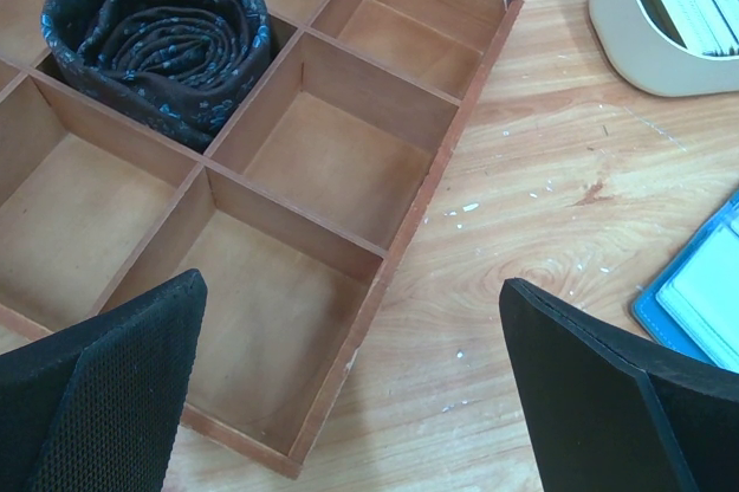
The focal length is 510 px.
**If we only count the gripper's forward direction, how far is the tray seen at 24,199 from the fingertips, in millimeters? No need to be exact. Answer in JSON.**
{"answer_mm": 75}

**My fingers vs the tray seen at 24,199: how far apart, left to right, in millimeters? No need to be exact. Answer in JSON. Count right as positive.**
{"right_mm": -154}

